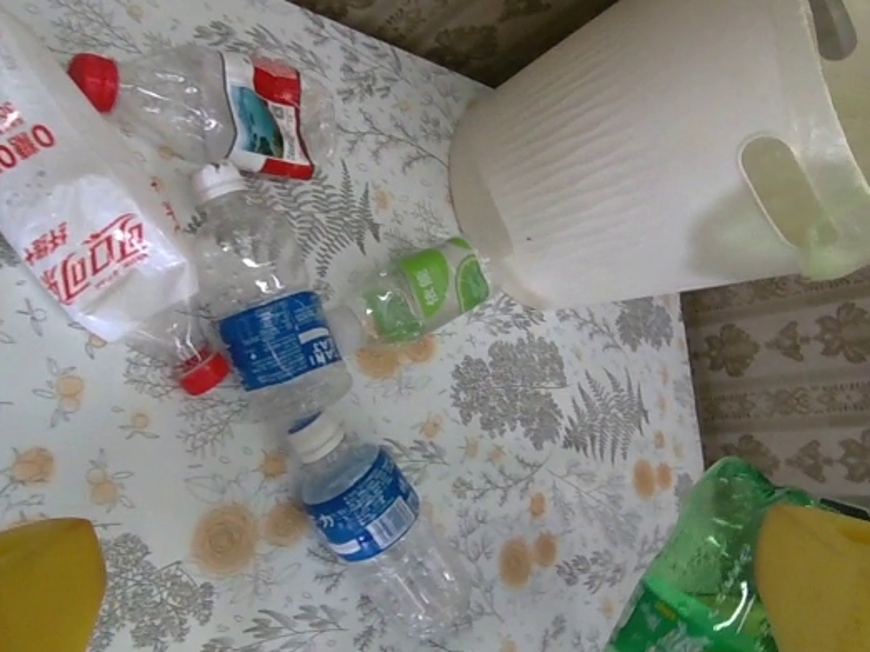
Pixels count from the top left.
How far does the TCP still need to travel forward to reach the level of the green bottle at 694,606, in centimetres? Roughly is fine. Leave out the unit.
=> 11
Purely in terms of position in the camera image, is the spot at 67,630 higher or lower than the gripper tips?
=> Lower
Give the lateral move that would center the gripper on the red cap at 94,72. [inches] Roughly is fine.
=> left 7
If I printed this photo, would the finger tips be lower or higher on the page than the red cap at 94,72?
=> Lower
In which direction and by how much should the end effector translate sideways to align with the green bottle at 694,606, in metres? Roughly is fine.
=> right 0.11
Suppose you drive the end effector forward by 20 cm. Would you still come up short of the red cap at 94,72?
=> Yes
